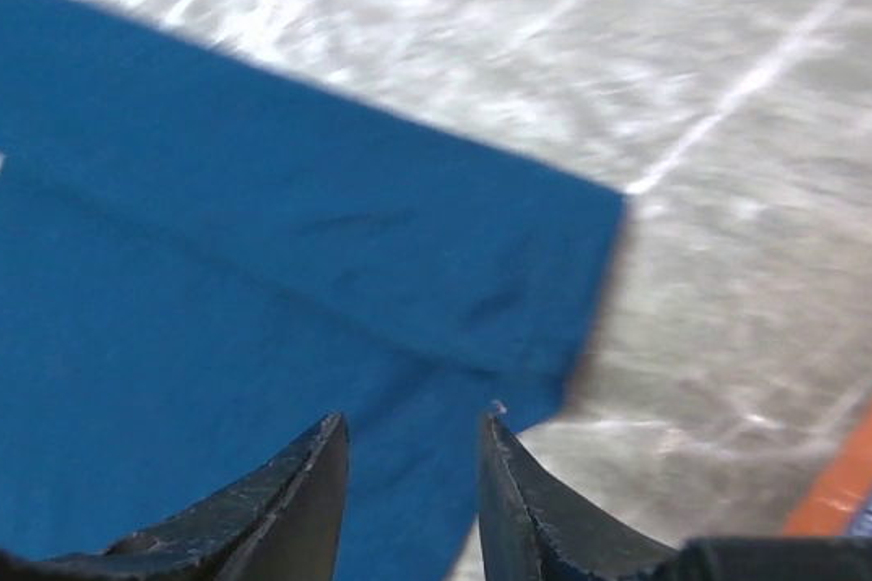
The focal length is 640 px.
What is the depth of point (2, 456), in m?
0.288
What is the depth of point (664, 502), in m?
0.252
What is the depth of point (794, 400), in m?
0.246
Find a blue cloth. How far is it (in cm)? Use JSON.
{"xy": [218, 252], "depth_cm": 27.4}
